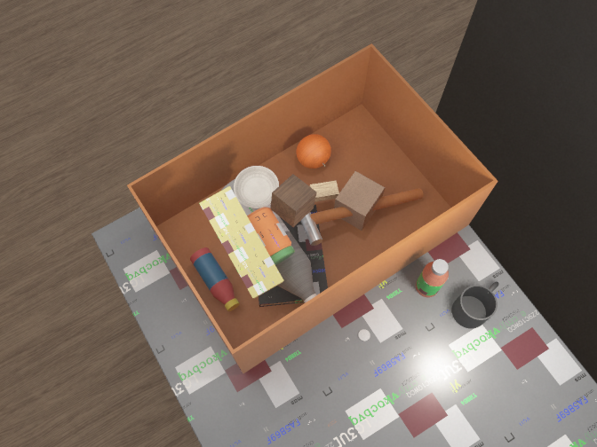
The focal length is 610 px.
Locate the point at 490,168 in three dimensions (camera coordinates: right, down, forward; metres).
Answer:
(0.580, -0.168, 1.874)

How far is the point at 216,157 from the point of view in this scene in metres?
1.30

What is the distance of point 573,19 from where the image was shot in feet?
4.25

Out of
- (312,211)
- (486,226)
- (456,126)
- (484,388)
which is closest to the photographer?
(484,388)

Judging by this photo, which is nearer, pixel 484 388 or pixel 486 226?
pixel 484 388

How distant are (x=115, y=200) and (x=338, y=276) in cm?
121.0

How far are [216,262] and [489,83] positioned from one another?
0.90 meters

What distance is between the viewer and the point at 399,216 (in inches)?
54.96

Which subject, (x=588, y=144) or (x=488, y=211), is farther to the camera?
(x=488, y=211)

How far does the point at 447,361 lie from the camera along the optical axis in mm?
1274

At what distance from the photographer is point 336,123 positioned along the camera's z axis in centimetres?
149.2

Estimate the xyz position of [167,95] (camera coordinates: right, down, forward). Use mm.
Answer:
(-530, -519, 2431)

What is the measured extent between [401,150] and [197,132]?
3.678 feet

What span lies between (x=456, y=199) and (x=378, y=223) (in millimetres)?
178

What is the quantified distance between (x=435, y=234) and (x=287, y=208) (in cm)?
31.5

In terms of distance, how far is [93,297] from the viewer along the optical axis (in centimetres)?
210.6

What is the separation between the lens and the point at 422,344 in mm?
1287

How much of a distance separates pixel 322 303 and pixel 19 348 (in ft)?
4.46

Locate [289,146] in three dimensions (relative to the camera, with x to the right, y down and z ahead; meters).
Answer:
(-0.023, -0.185, 1.465)

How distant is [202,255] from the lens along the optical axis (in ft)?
4.30

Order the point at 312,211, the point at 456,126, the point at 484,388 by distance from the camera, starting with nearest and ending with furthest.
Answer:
the point at 484,388
the point at 312,211
the point at 456,126

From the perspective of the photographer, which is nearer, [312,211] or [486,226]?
[312,211]

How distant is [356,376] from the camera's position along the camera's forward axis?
1.26 m
